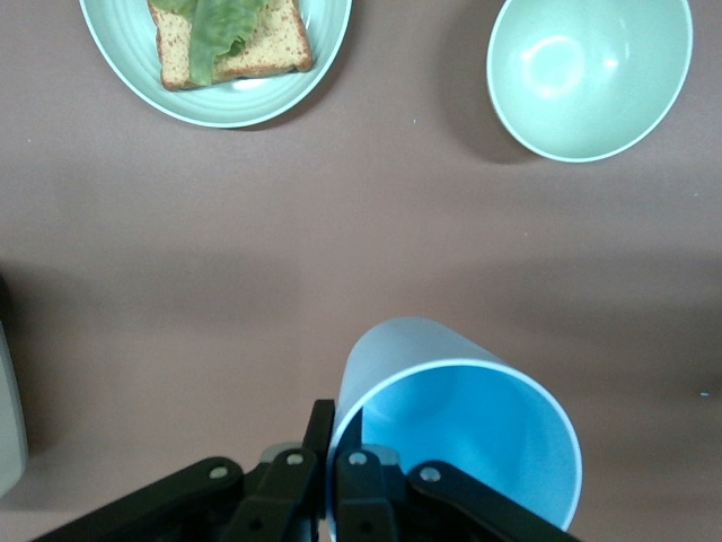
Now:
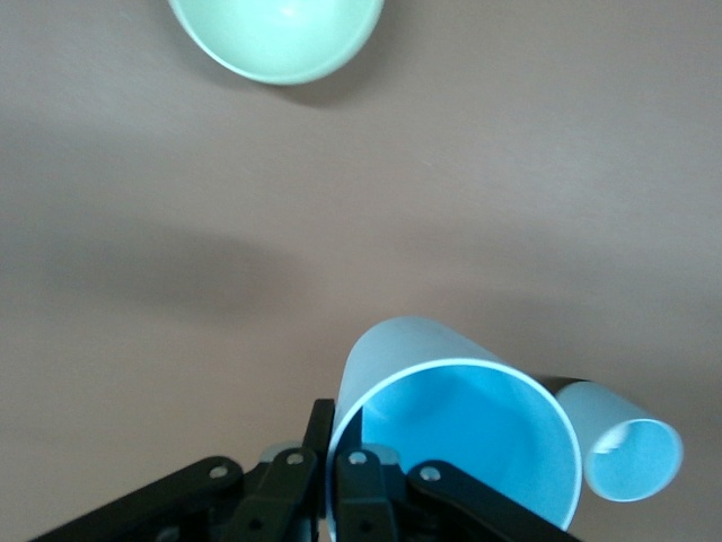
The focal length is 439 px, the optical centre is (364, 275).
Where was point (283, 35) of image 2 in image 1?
[560, 108]
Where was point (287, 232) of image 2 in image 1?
[563, 280]
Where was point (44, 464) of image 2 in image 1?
hidden
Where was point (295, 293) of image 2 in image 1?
[572, 333]
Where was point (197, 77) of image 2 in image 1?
[477, 159]
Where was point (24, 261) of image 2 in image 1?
[334, 343]
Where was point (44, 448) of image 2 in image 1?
hidden
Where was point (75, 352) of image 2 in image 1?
hidden
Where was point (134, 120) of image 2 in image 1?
[423, 207]
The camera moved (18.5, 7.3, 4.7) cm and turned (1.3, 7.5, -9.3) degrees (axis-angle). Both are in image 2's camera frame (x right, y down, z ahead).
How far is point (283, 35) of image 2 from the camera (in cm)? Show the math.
Same point in image 1: (560, 108)
Lens distortion: small
Corrected for the turn = (560, 108) rotated by (-1.3, -7.5, 9.3) degrees = (515, 155)
Parallax in x = 515 - 283 = 232 px
Pixels from centre = 515 - 364 = 151 px
Depth = (focal length · move right - pixels from centre · move ahead) / parallax = (439 · 18.5 - 151 · 4.7) / 232 = (8121.5 - 709.7) / 232 = 7411.8 / 232 = 31.9 cm
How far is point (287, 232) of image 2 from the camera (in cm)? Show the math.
Same point in image 1: (563, 280)
Lens distortion: small
Corrected for the turn = (563, 280) rotated by (-1.3, -7.5, 9.3) degrees = (494, 316)
Parallax in x = 494 - 287 = 207 px
Pixels from centre = 494 - 364 = 130 px
Depth = (focal length · move right - pixels from centre · move ahead) / parallax = (439 · 18.5 - 130 · 4.7) / 207 = (8121.5 - 611) / 207 = 7510.5 / 207 = 36.3 cm
